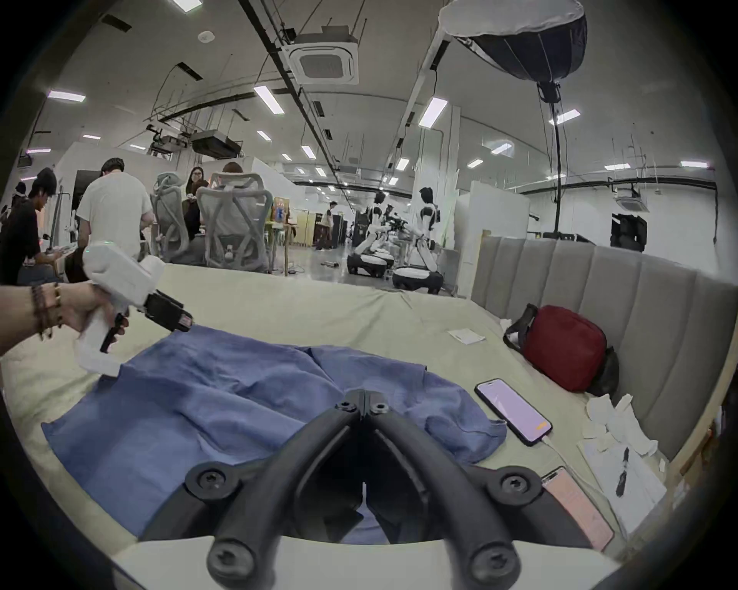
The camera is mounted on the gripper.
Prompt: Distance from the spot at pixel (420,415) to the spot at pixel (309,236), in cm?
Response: 694.5 centimetres

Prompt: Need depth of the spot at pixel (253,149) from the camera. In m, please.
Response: 5.606 metres

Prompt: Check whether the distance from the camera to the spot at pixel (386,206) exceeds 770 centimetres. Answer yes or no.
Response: no

